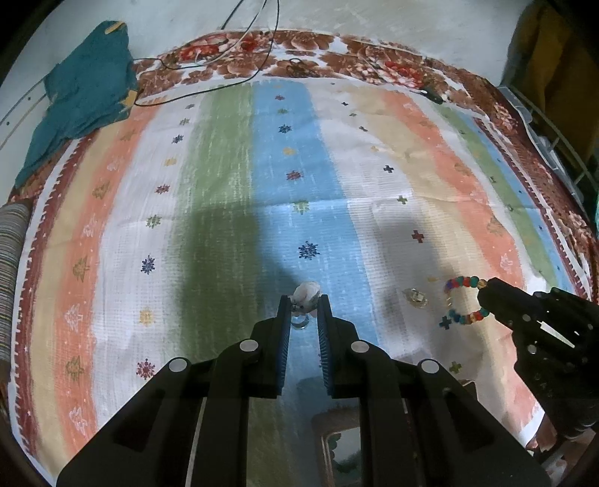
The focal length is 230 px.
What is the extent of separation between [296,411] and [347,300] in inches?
4.86

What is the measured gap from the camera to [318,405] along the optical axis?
0.579 feet

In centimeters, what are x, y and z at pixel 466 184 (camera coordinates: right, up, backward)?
(30.1, 11.5, -33.7)

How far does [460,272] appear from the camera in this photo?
0.25 m

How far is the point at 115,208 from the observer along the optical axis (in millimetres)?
246

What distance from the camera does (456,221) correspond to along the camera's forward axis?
29.0 centimetres

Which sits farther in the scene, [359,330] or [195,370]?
[359,330]

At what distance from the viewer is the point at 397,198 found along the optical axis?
29.4 centimetres

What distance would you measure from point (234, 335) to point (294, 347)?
0.188ft

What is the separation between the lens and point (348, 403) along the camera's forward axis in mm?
180

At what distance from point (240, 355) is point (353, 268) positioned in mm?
191

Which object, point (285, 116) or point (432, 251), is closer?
point (432, 251)

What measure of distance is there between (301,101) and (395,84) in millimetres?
358

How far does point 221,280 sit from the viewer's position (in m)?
0.22

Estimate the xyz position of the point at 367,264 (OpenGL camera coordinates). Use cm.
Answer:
(7.1, -1.9, -24.8)

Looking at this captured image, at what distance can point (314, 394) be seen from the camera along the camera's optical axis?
0.18 metres

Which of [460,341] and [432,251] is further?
[432,251]
